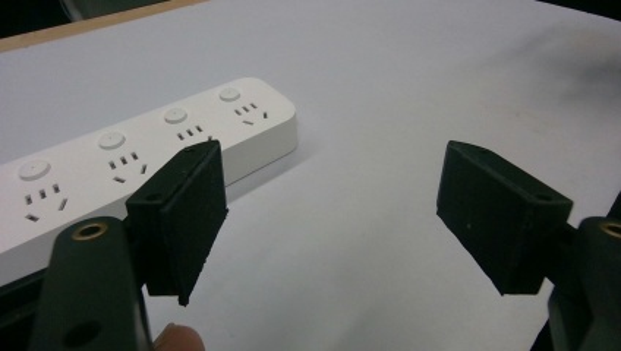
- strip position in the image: (138,157)
